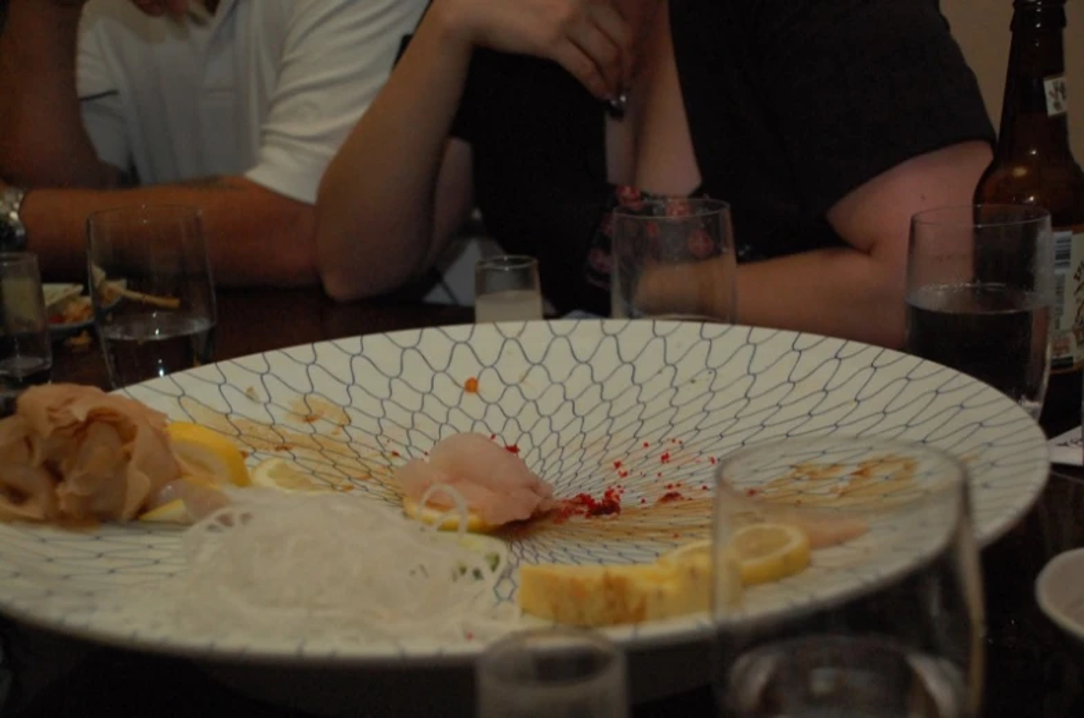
Is the shredded daikon radish at (332, 575) less than 29 cm away from where the picture was taken? True or false?
False.

Say which is nearer to the lens: the lemon wedge at (448, 518) or the glass with water at (151, 290).
lemon wedge

Depth of the lemon slice at (754, 552) from the viewer, in cm?
58.0

Find the distance between the drinking glass at (983, 296) and the camera. Give it in cm.
90.7

For this photo, is the spot at pixel (588, 276) or the spot at pixel (717, 399) closer to the camera?
spot at pixel (717, 399)

When you look at this photo, can you tell me which of the two, the spot at pixel (268, 583) or the spot at pixel (579, 181), is positioned farther away from the camera that took it?
spot at pixel (579, 181)

what's the real distance the shredded daikon radish at (332, 575) to the glass with water at (151, 290)
Give it in cm.
40.3

